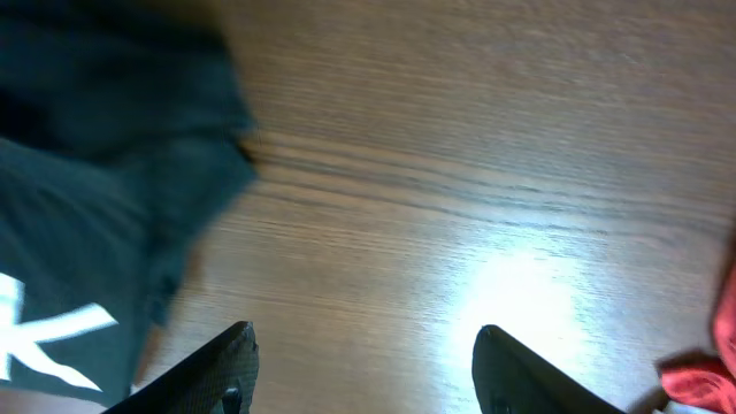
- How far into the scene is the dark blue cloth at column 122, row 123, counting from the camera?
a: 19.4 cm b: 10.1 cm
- a
